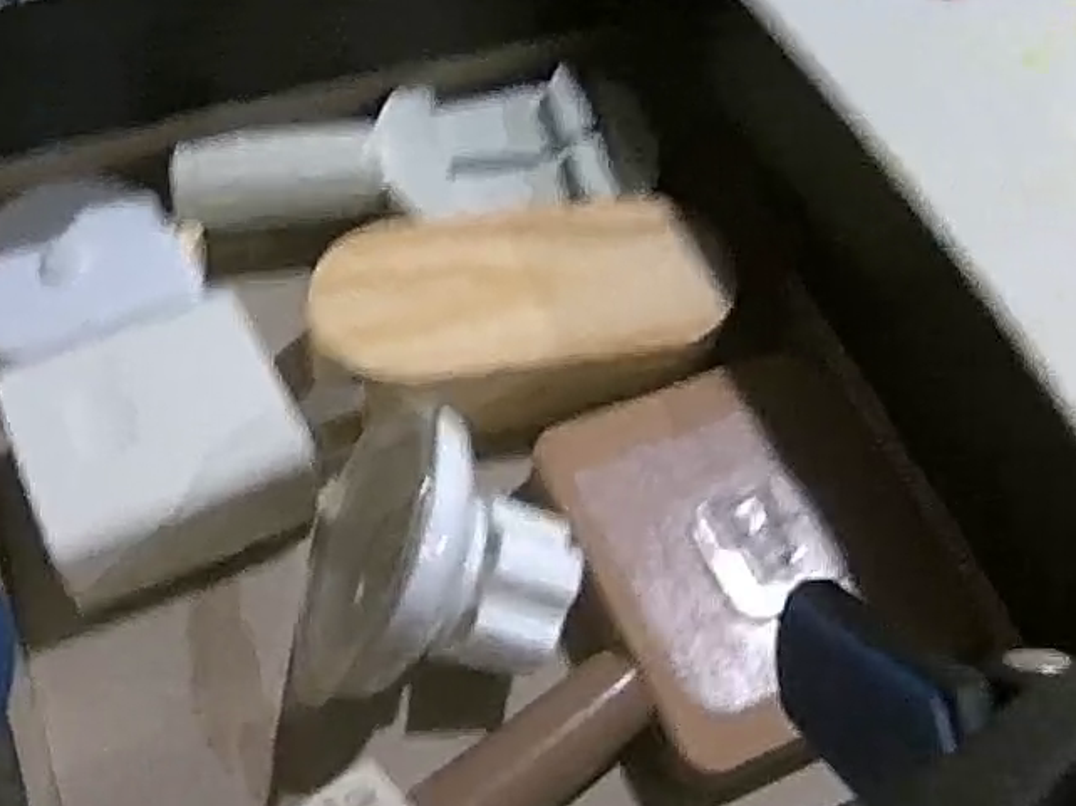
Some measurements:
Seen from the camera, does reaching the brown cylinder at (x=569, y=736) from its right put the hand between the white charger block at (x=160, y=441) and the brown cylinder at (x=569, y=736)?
No
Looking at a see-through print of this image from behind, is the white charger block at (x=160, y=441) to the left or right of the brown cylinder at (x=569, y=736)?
Right
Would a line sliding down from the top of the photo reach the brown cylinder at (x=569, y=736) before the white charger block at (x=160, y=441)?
No
